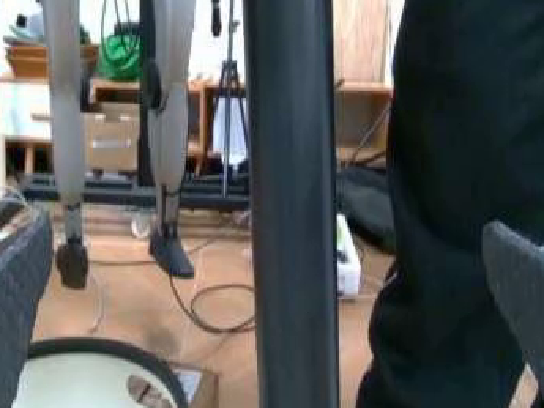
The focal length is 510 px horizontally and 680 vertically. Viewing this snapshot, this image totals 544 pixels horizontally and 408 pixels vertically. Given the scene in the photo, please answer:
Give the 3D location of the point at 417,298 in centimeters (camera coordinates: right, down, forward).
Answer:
(14.1, 7.0, 52.1)

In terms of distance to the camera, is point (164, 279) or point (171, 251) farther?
point (164, 279)

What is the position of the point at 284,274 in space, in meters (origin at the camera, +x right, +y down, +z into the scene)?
(0.006, 0.026, 0.257)

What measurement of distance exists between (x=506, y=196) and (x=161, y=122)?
78.1 centimetres

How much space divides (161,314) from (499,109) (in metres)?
1.07

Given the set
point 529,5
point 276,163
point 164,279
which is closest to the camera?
point 276,163

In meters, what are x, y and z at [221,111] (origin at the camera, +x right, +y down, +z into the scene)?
(-0.207, -0.280, 2.048)

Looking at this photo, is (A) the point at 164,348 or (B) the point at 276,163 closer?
(B) the point at 276,163

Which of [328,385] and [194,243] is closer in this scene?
[328,385]

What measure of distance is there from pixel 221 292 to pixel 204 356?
11.15 inches

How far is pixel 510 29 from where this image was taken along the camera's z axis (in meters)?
0.46

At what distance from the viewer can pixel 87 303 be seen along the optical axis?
4.516ft

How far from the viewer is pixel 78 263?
110.7 cm

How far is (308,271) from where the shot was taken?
0.26 meters

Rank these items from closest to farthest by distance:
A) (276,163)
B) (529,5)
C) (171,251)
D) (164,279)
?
1. (276,163)
2. (529,5)
3. (171,251)
4. (164,279)

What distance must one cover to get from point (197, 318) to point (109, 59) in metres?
1.05

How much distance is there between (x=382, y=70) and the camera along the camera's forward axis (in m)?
2.16

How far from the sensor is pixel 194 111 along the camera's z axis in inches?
82.47

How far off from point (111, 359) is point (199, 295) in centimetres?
102.3

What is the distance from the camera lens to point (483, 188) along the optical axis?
1.590ft

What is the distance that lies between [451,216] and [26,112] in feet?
6.56

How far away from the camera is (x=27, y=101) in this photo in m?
2.05

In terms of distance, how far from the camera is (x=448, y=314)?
0.51 meters
